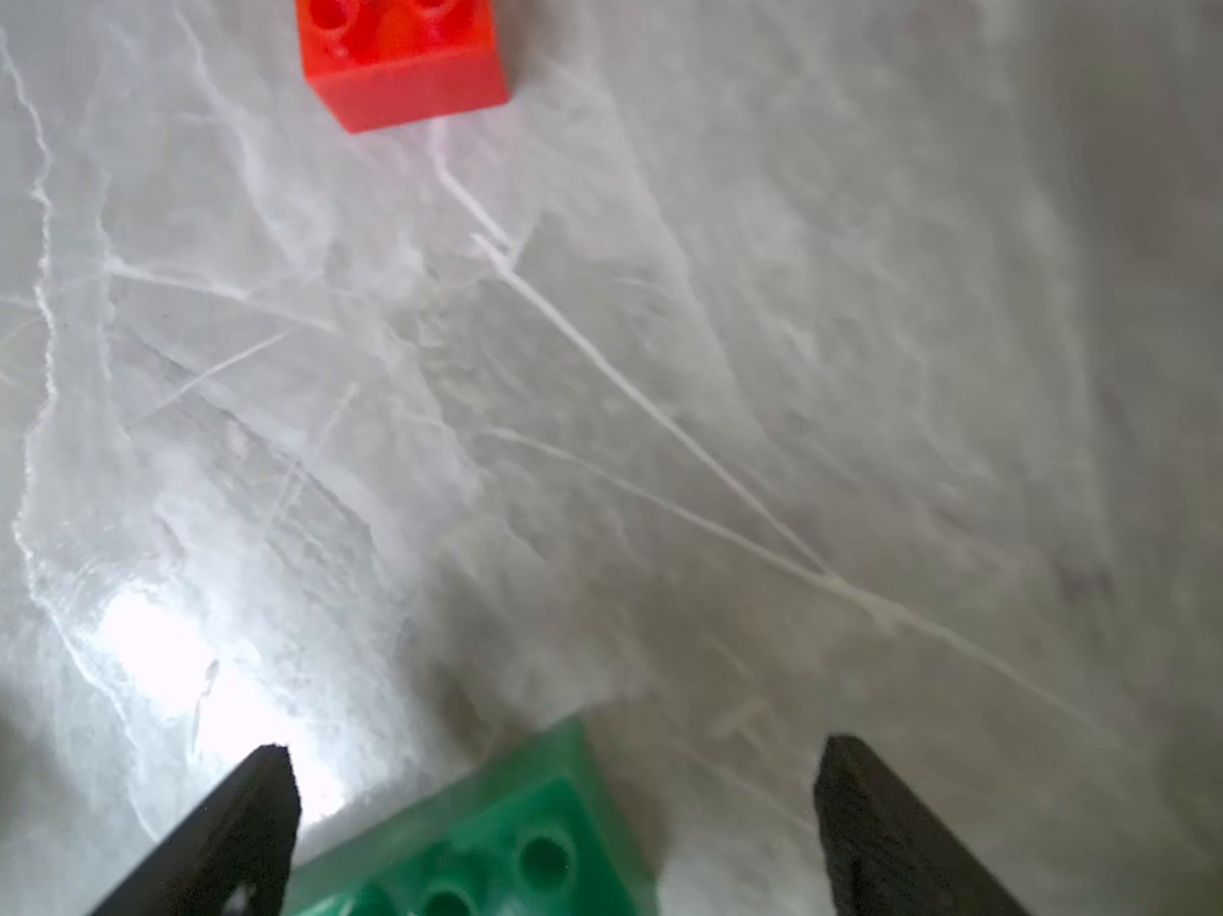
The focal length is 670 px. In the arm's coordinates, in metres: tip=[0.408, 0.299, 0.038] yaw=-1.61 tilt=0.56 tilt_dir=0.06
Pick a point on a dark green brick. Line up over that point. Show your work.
Dark green brick: at (469, 893)
Going straight down, the gripper lands at: (548, 753)
Offset right in the image ~ -0.011 m
Offset up in the image ~ -0.016 m
Image right, in the arm's axes = (cos(yaw), sin(yaw)) = (cos(-1.61), sin(-1.61)) = (-0.039, -0.999)
Image up, in the arm's axes = (-sin(yaw), cos(yaw)) = (0.999, -0.039)
Move = offset right * image right + offset up * image up = -0.011 * (-0.039, -0.999) + (-0.016) * (0.999, -0.039) = (-0.016, 0.012) m
Goal = tip + move = (0.408, 0.299) + (-0.016, 0.012) = (0.392, 0.311) m
Length of the move = sqrt((-0.016)**2 + 0.012**2) = 0.02000 m
Lined up to begin with (within 0.02 m)? 0.02000 >= 0.02, so no
